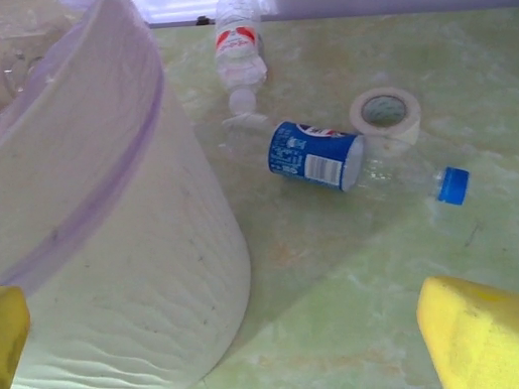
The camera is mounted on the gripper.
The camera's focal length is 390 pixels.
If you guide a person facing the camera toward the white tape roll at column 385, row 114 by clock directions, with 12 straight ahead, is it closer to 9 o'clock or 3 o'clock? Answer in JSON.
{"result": "9 o'clock"}
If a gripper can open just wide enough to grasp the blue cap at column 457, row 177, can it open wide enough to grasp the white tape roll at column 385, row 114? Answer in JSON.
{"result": "no"}
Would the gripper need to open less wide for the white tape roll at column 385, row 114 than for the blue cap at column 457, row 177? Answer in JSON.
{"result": "no"}
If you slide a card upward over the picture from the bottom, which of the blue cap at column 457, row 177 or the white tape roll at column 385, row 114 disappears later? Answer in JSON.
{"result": "the white tape roll"}
